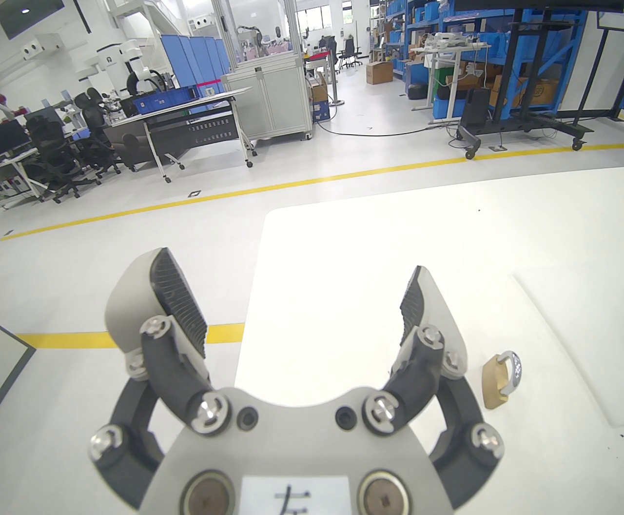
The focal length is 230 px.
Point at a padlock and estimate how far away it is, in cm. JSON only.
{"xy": [499, 380], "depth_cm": 20.5}
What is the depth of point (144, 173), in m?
2.972
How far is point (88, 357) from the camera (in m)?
1.094
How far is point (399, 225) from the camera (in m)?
0.420
